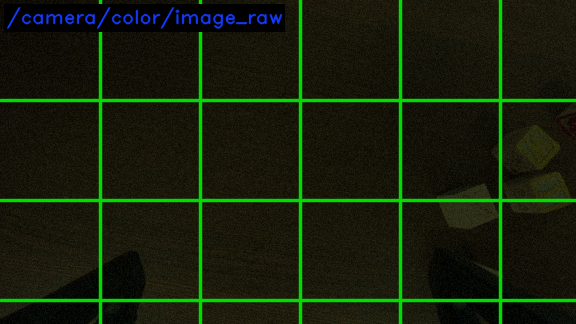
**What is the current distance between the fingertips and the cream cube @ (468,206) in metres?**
approximately 0.212 meters

